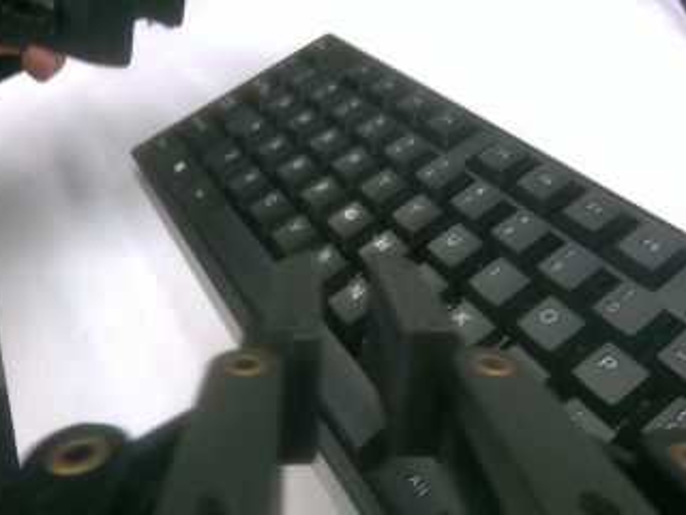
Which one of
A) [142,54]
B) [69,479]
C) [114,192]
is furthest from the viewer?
[142,54]

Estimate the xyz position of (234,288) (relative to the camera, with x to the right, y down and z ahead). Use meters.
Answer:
(-0.040, 0.011, 0.168)

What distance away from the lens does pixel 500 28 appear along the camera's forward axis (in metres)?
0.270

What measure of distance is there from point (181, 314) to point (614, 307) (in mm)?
149

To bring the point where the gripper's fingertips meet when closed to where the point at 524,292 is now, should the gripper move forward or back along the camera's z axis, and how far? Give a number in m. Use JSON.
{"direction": "forward", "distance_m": 0.032}

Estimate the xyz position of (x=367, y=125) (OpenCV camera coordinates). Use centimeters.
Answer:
(1.0, -5.6, 20.1)

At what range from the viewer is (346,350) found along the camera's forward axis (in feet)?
0.469

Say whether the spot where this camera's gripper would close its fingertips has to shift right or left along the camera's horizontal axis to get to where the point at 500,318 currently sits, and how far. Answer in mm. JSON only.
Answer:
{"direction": "right", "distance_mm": 48}

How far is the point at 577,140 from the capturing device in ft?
0.688

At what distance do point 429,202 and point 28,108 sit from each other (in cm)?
29.2

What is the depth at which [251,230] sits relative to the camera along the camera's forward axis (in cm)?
18.7

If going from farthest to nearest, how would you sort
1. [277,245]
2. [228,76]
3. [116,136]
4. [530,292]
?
[228,76], [116,136], [277,245], [530,292]

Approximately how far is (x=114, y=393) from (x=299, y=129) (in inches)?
5.24

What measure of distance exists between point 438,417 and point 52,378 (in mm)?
165

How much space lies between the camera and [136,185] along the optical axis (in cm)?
23.6

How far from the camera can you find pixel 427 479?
11.9cm

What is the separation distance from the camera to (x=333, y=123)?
0.213m

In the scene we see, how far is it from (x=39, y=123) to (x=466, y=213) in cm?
28.0

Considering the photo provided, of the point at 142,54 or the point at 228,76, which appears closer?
the point at 228,76

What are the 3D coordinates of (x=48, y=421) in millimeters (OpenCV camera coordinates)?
(-109, 61, 163)

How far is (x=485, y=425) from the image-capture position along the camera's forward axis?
0.058 meters

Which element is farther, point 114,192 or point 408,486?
point 114,192

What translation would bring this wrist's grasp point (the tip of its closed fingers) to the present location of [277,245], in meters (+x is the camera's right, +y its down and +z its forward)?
(-0.023, -0.011, 0.060)

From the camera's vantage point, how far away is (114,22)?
0.437ft

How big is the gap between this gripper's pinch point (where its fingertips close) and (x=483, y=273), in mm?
58

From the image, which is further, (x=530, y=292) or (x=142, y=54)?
(x=142, y=54)

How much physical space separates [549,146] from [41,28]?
7.78 inches
